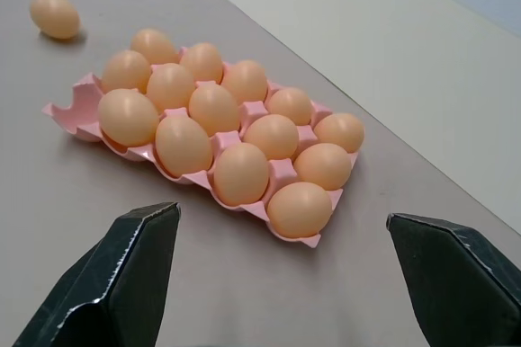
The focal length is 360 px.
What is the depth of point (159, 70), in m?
0.29
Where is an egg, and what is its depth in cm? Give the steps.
Pixel: (295, 219)
Edges: (267, 210), (331, 210)
Span in pixels = 331 - 267 = 64 px
Real span ~ 4.3 cm
Depth = focal length * real span / span in pixels = 360 * 4.3 / 64 = 24.2 cm
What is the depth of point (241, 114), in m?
0.30
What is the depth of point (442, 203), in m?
0.30
